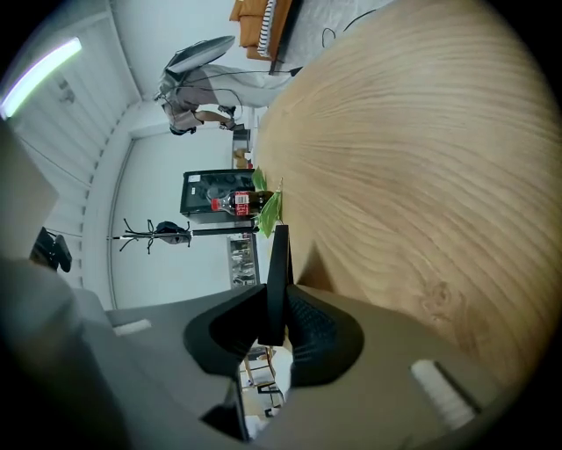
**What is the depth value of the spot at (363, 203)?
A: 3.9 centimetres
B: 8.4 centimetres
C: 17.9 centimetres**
B

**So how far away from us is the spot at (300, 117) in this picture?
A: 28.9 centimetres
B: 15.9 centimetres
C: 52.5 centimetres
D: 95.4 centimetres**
B

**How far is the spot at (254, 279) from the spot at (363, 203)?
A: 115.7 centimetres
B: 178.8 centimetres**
B

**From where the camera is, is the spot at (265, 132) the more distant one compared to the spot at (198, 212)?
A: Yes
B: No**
B

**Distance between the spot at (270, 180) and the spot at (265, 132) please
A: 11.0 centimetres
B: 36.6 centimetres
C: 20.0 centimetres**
C

